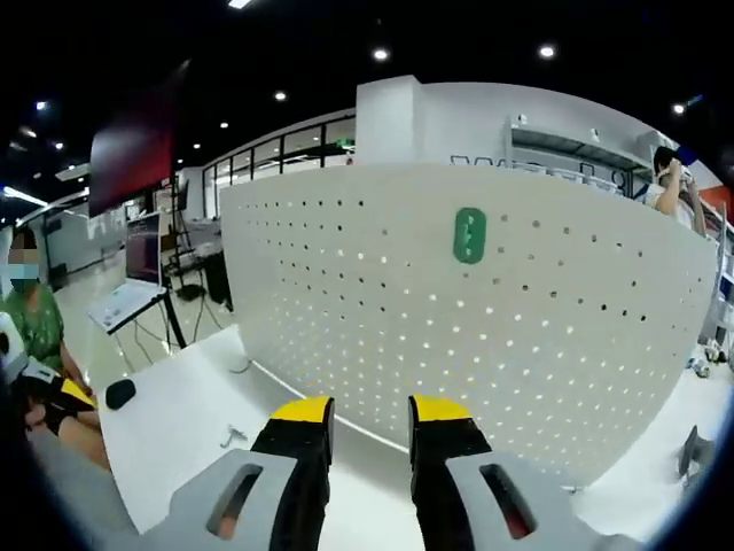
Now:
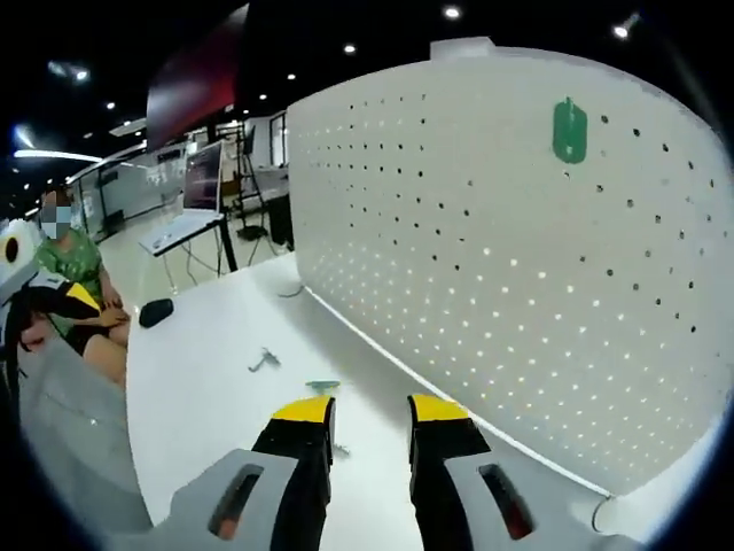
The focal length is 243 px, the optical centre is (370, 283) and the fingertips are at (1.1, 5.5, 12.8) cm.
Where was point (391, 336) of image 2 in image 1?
[351, 399]
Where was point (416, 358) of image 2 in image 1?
[377, 415]
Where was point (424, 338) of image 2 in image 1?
[382, 397]
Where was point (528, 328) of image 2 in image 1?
[475, 378]
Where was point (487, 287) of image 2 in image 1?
[435, 351]
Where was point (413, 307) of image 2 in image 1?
[367, 372]
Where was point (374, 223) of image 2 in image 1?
[319, 300]
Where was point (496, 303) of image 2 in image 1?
[444, 363]
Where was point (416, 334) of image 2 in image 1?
[374, 395]
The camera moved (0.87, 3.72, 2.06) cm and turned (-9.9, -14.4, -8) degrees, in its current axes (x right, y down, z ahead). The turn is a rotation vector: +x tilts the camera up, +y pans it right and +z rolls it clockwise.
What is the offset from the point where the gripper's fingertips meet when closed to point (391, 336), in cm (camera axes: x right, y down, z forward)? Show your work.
In image 1: (351, 399)
Lens distortion: too large to triangulate
Depth: about 32.7 cm
Right of the camera: about 2.9 cm
Down from the camera: about 7.3 cm
From the fingertips = (right, down, depth) - fingertips = (2.9, 7.3, 32.7) - (1.1, 5.5, 12.8) = (1.8, 1.8, 19.9) cm
Would closing now pinch that exact spot? no
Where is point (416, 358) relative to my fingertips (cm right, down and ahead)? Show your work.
In image 1: (377, 415)
Lens distortion: too large to triangulate
Depth: about 30.1 cm
Right of the camera: about 6.0 cm
Down from the camera: about 9.7 cm
From the fingertips = (right, down, depth) - fingertips = (6.0, 9.7, 30.1) - (1.1, 5.5, 12.8) = (4.9, 4.2, 17.3) cm
Would closing now pinch that exact spot? no
